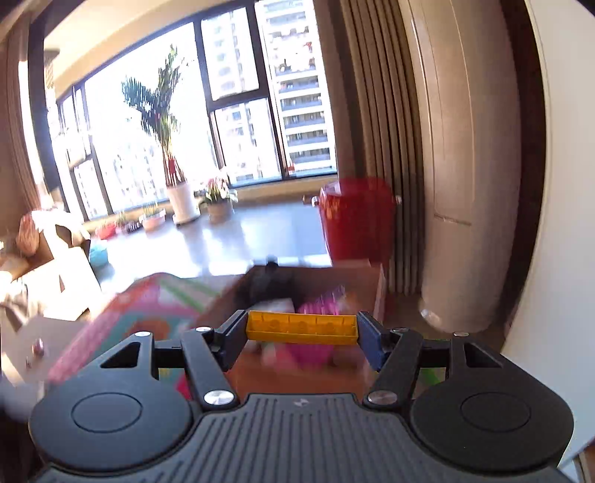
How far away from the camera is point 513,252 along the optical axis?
0.770 metres

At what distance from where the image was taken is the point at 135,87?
2.207 meters

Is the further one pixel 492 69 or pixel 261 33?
pixel 261 33

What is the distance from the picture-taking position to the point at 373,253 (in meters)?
0.907

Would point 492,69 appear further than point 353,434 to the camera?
Yes

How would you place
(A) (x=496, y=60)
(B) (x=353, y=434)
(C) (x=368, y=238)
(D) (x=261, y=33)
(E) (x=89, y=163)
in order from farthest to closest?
(E) (x=89, y=163) > (D) (x=261, y=33) > (C) (x=368, y=238) > (A) (x=496, y=60) > (B) (x=353, y=434)

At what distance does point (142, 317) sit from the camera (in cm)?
42.0

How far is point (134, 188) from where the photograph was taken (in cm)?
310.0

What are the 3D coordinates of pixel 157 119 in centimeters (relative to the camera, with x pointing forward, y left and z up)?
(238.8, 153.7, 140.5)

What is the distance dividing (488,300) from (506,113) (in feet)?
2.078

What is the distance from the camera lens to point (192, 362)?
7.1cm

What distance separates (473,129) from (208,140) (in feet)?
9.088

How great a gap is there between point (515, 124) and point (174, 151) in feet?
9.439

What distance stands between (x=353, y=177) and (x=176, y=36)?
287.0 centimetres

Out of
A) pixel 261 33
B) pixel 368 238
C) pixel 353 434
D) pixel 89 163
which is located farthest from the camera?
pixel 89 163

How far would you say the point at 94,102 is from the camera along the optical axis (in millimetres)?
2519

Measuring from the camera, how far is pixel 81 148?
2842mm

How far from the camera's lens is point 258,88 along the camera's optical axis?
244.2 centimetres

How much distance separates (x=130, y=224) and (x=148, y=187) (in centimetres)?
51.7

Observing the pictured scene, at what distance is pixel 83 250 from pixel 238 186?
70.96 inches

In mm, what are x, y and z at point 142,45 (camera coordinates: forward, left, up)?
(2173, 1909, 2466)

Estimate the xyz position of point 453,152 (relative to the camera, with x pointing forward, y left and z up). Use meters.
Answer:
(0.657, -0.425, 0.280)

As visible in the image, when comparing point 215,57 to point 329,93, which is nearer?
point 329,93
